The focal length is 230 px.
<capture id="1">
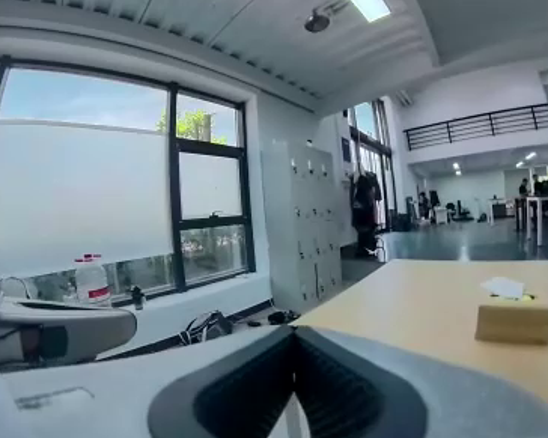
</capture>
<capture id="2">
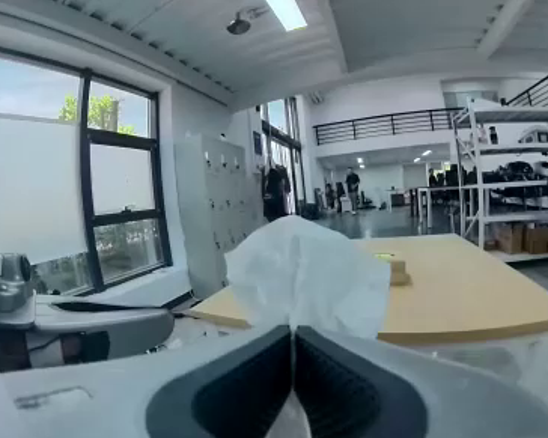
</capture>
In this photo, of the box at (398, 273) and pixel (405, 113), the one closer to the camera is the box at (398, 273).
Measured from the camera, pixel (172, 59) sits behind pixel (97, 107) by 0.37m.
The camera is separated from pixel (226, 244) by 2.60m.
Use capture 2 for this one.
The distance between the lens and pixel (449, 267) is 0.68m.
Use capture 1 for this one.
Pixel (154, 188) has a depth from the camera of 2.06m.
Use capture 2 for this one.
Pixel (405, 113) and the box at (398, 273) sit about 5.21m from each other.
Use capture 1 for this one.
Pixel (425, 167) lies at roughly 4.43m from the camera.
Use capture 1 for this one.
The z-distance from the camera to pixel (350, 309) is 0.64m.
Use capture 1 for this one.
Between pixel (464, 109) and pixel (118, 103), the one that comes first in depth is pixel (118, 103).
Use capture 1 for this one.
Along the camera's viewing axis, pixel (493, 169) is 3.43m out.
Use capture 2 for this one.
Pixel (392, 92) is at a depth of 4.39m.
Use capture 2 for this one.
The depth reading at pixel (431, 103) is 4.08m.
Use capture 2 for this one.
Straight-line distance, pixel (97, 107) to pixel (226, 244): 2.01m.
